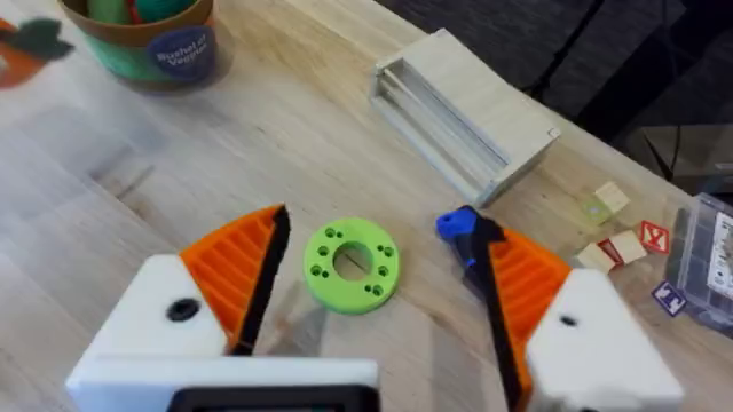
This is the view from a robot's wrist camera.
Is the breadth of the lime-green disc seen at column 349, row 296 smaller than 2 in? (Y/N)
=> N.
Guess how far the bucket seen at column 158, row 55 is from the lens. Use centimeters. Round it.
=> Approximately 40 cm.
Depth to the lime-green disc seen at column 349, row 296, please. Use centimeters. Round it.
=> Approximately 36 cm.
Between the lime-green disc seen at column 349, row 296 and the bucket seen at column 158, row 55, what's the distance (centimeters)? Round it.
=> Approximately 29 cm.
